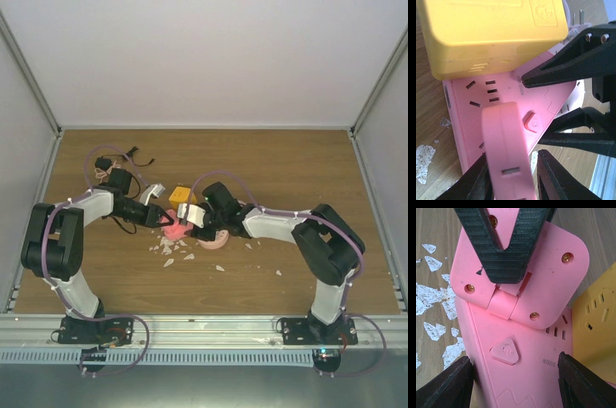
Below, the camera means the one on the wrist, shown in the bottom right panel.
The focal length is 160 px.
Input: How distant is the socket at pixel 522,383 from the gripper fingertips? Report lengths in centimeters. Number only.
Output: 1.3
